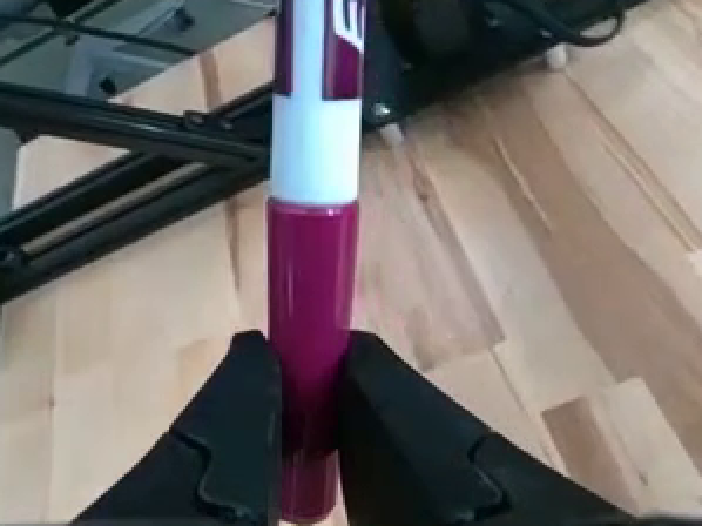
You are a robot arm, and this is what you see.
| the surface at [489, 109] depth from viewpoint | 47.5 cm |
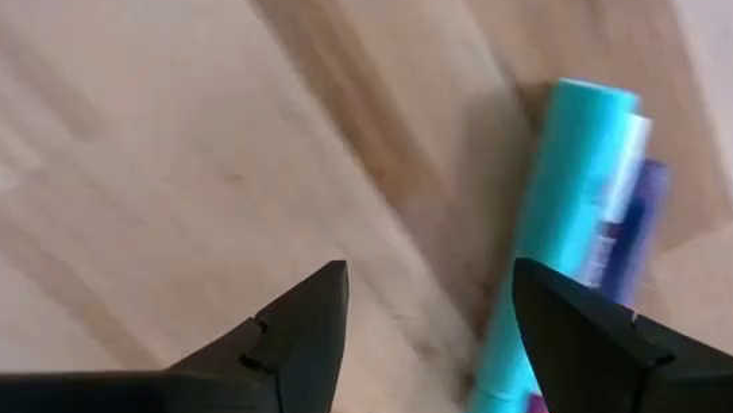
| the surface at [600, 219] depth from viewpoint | 10.8 cm |
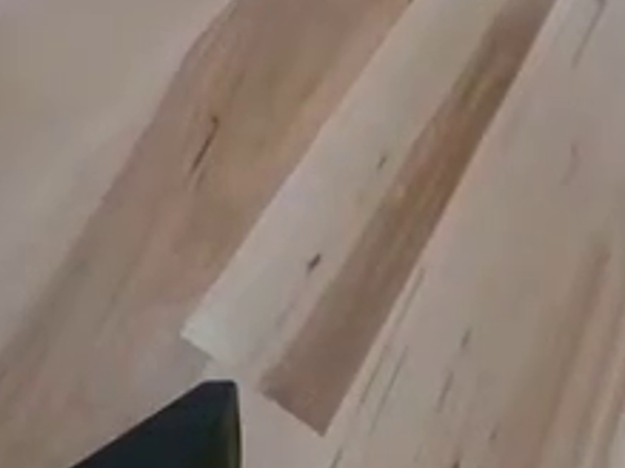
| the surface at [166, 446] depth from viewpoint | 8.6 cm |
